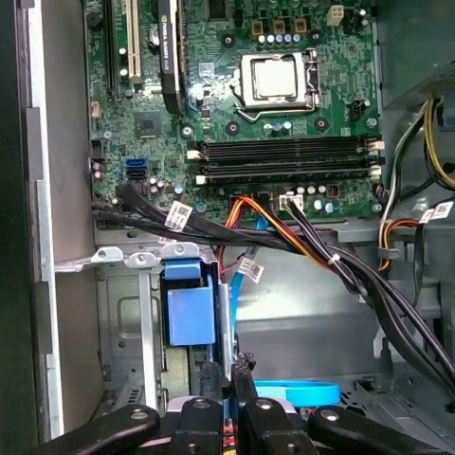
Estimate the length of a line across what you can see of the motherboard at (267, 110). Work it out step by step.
True size ≈ 24.3 cm
Edges: (91, 110), (377, 110)
Apparent size = 377 - 91 = 286 px
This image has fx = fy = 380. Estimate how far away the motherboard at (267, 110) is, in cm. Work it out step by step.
Distance from the camera = focal length · true size / apparent size = 380 · 24.3 / 286 = 32.3 cm
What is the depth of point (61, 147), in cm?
24.2
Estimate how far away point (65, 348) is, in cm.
23.6
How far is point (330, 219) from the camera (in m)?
0.322
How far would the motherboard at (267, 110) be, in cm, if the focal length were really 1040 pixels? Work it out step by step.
Distance from the camera = focal length · true size / apparent size = 1040 · 24.3 / 286 = 88.4 cm
